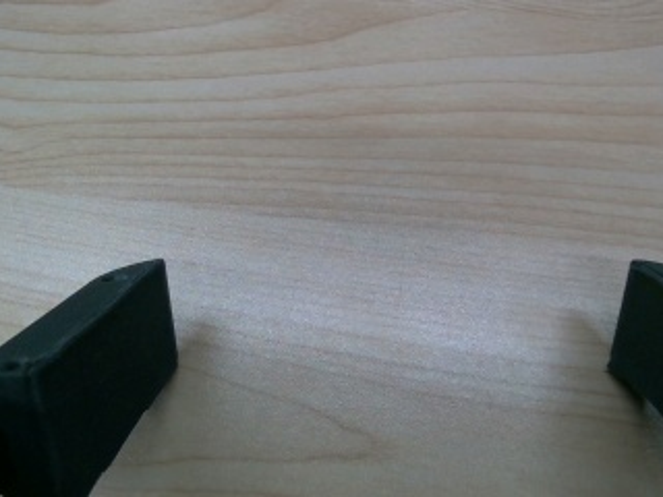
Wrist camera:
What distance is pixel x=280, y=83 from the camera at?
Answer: I'd estimate 13 centimeters.
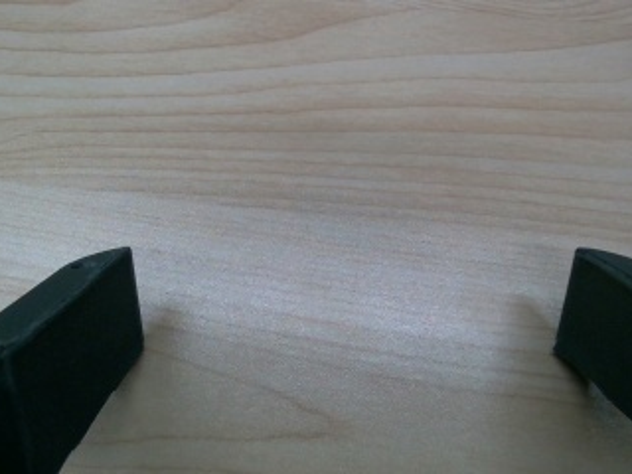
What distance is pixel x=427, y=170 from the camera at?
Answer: I'd estimate 12 centimeters.
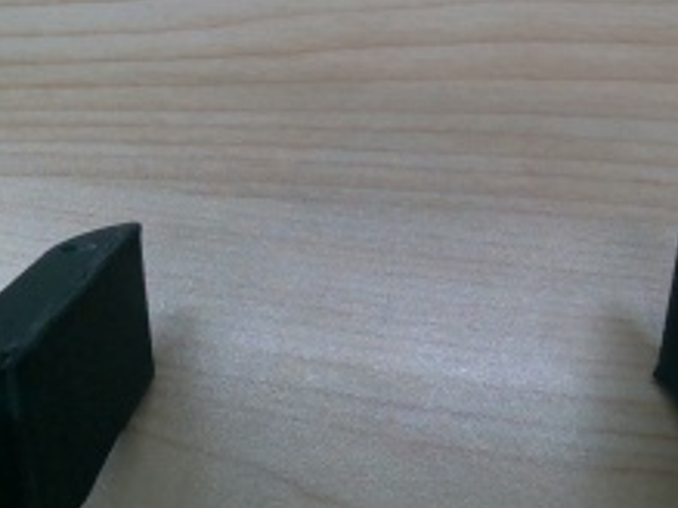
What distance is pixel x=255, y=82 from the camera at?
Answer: I'd estimate 13 centimeters.
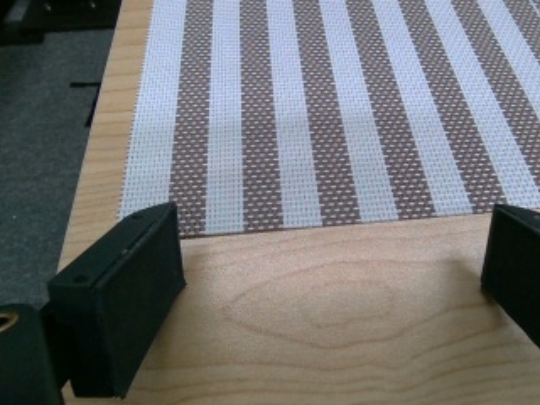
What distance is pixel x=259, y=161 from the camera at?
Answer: I'd estimate 12 centimeters.
